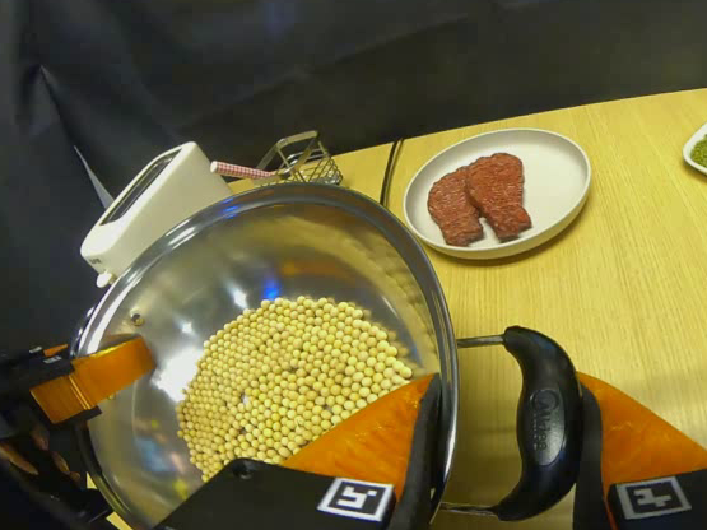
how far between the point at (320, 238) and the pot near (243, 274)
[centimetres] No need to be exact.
Looks like 7 centimetres.

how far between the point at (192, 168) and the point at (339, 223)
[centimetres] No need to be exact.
Looks like 38 centimetres.

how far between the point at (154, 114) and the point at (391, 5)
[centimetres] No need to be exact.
Looks like 51 centimetres.

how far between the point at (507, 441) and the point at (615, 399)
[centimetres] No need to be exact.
Looks like 17 centimetres.

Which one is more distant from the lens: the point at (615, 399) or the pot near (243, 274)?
Farther: the pot near (243, 274)

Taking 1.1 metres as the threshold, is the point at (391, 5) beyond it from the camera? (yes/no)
no

